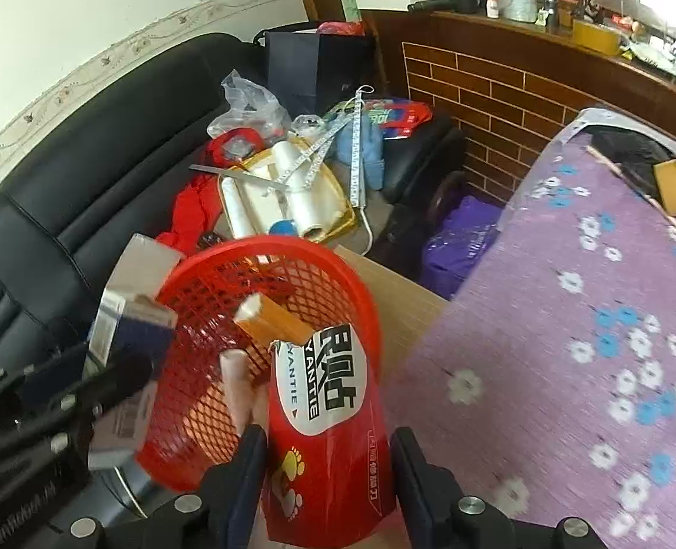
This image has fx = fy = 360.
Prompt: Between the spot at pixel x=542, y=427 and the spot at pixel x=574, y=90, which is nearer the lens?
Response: the spot at pixel x=542, y=427

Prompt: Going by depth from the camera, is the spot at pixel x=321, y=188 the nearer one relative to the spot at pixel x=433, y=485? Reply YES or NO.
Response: NO

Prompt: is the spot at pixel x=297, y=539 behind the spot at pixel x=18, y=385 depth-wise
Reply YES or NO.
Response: NO

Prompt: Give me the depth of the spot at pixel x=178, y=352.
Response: 30.4 centimeters

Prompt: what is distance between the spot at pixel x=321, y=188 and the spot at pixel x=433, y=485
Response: 72.2 centimeters

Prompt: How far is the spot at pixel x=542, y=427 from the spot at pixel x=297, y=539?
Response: 18.8 centimeters

